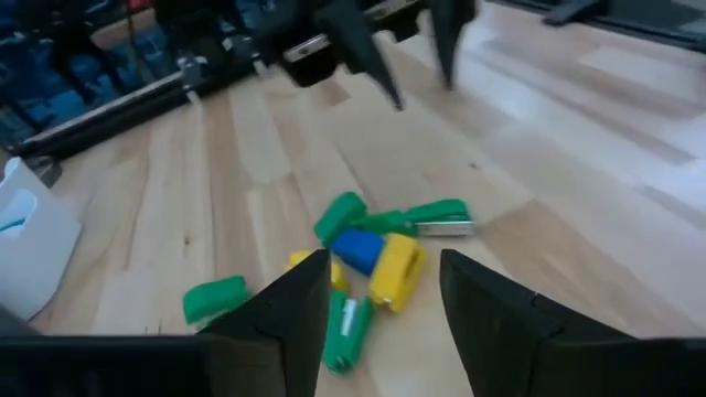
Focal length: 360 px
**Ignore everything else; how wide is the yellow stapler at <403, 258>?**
1.0 in

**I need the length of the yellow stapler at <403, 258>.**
1.4 in

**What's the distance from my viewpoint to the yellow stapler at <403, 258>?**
7.5 in

